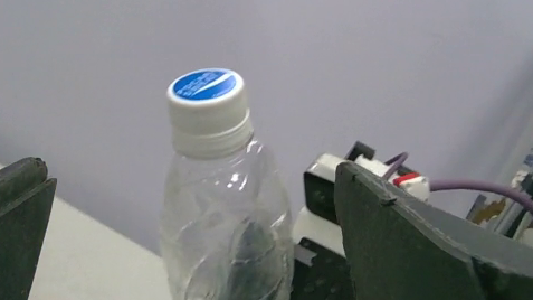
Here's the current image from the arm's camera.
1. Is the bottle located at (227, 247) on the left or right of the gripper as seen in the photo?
right
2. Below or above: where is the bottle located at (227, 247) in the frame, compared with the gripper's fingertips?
below
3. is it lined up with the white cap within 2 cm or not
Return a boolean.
true
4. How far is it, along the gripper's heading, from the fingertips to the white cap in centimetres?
approx. 2.4 cm
